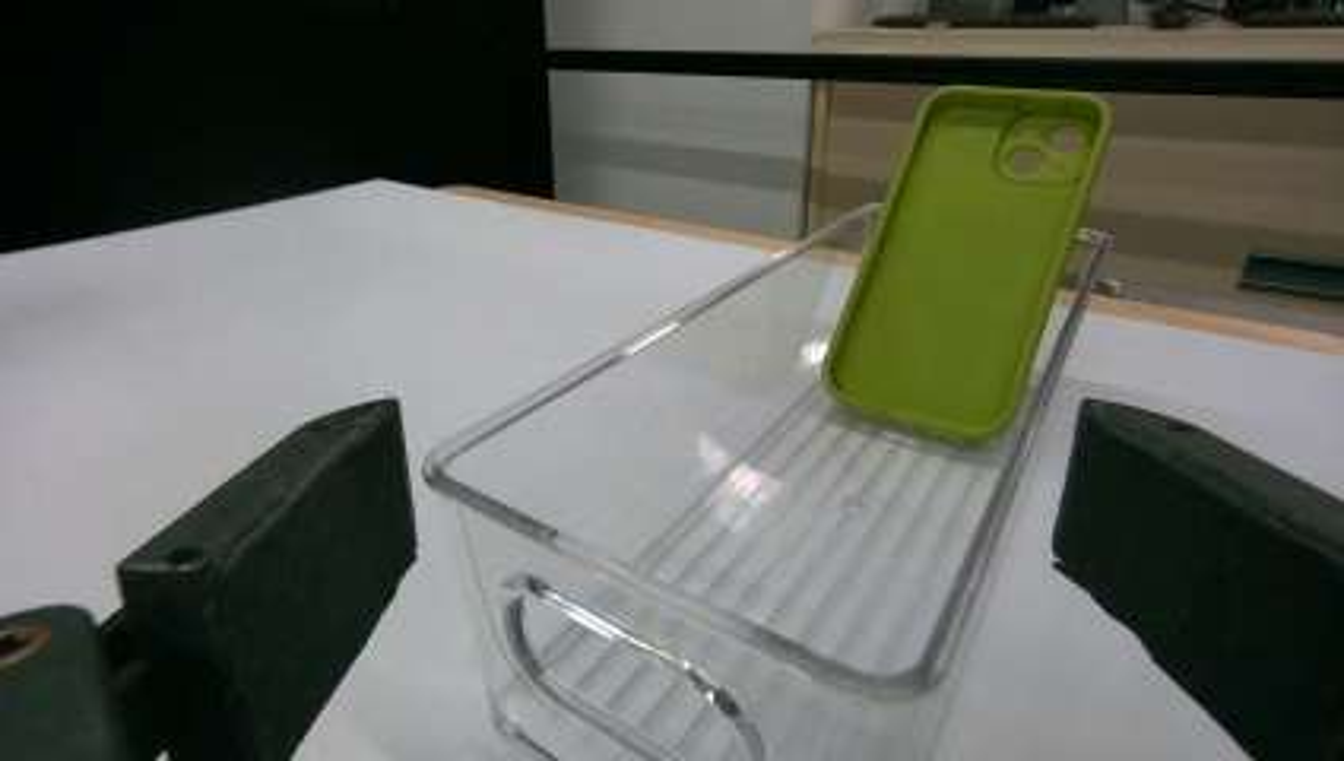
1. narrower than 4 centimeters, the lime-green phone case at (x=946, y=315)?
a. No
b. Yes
a.
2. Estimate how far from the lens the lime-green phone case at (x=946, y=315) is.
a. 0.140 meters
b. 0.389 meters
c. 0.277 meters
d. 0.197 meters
c.
